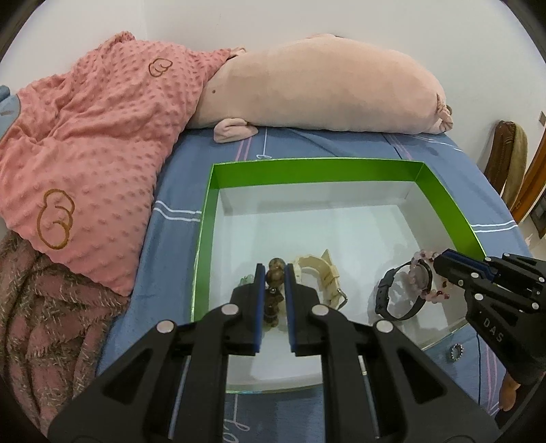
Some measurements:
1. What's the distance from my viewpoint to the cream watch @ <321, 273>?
20 centimeters
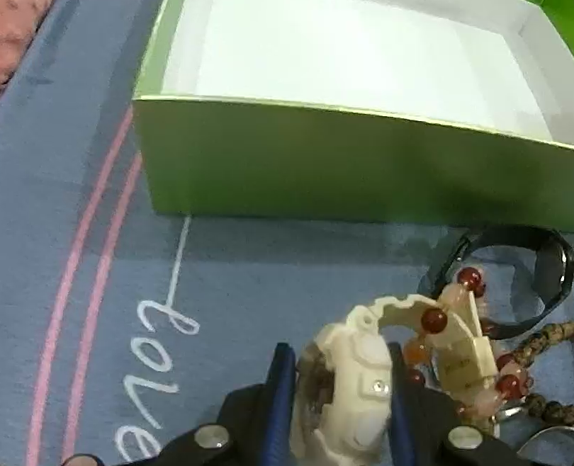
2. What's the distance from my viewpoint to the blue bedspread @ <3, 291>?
16 centimeters
